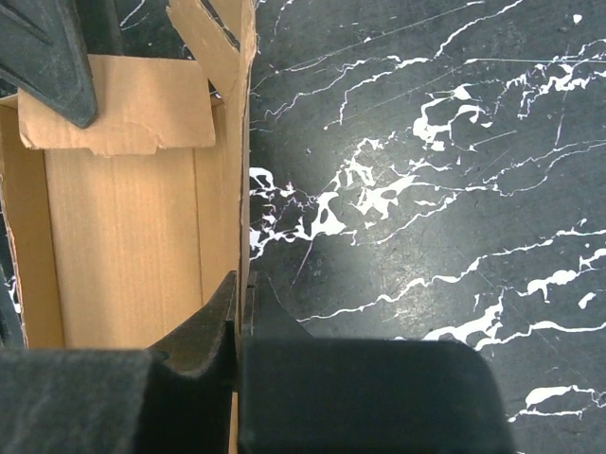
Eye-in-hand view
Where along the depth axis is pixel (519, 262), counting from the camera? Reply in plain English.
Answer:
The depth of pixel (519, 262) is 26.4 cm.
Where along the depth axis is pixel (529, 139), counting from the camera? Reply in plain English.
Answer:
The depth of pixel (529, 139) is 25.8 cm.
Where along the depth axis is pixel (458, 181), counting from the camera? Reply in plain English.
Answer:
The depth of pixel (458, 181) is 26.2 cm.
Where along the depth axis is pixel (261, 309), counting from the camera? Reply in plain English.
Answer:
The depth of pixel (261, 309) is 10.1 cm.
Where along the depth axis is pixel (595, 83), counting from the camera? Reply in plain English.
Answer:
The depth of pixel (595, 83) is 25.4 cm.
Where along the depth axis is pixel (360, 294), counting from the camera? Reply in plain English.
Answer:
The depth of pixel (360, 294) is 27.1 cm.
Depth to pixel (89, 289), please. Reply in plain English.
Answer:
Pixel (89, 289) appears at a camera distance of 24.2 cm.
